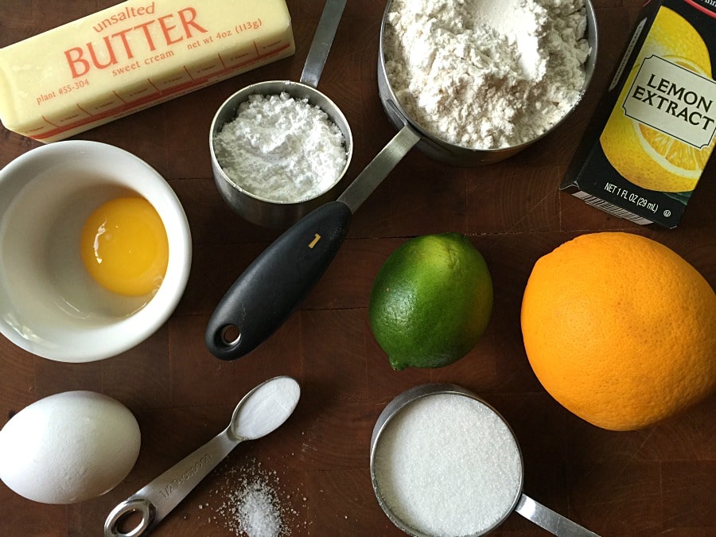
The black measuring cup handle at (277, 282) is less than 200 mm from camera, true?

No.

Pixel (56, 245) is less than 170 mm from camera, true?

No.

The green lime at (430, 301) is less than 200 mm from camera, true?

No.

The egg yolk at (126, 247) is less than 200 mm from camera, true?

No.

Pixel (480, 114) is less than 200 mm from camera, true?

No.

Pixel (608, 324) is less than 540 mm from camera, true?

Yes.

